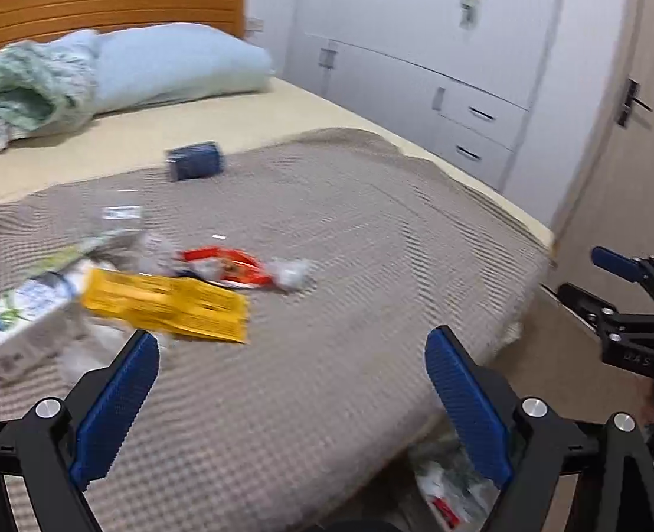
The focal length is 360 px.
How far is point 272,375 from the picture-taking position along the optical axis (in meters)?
0.444

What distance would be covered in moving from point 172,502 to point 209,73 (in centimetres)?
142.0

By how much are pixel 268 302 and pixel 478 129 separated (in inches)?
56.46

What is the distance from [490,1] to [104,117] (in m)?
1.678

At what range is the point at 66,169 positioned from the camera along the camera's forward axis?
73.1 cm

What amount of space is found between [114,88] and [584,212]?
1.921 metres

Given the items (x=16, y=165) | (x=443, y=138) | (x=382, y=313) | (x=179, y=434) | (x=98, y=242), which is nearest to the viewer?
(x=179, y=434)

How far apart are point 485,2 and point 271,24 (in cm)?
142.7

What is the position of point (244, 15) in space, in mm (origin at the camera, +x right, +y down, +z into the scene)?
(-466, -1491, 1768)

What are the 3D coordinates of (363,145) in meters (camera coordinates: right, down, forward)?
(0.123, -0.388, 1.141)

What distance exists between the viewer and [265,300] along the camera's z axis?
0.544 m

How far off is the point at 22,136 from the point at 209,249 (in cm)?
82.5

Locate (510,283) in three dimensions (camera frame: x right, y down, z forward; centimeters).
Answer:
(40.3, 4.5, 72.7)

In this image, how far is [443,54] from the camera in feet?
4.851

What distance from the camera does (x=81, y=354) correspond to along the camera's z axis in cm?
35.5

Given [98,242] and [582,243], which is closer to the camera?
[98,242]

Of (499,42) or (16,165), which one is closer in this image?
(16,165)

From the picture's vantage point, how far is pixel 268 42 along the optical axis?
2077 millimetres

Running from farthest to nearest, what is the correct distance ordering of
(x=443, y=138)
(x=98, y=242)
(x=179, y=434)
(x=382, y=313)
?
(x=443, y=138)
(x=382, y=313)
(x=98, y=242)
(x=179, y=434)

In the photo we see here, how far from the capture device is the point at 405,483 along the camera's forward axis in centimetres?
73.8

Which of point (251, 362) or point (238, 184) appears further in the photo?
point (238, 184)

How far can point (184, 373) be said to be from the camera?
1.341 ft

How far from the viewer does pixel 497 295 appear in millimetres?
684
